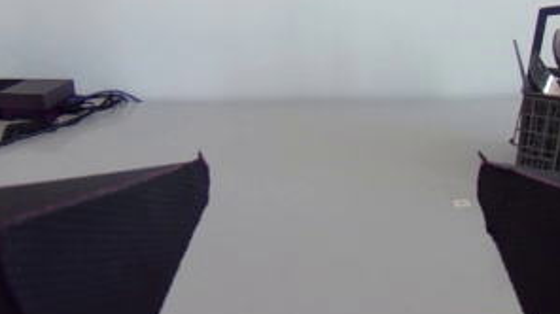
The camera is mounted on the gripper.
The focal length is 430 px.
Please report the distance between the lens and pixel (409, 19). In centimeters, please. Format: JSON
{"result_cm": 72.8}
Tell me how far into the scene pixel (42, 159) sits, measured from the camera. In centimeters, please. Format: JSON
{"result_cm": 58.7}
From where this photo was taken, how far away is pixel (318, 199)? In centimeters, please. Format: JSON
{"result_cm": 48.1}
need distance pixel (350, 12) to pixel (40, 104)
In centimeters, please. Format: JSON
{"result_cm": 60.6}
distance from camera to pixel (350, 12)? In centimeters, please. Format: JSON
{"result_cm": 73.5}
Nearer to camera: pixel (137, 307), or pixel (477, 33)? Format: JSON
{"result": "pixel (137, 307)"}
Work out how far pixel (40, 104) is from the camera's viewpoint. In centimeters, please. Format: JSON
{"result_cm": 71.1}
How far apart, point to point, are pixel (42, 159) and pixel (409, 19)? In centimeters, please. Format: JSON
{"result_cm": 67.1}
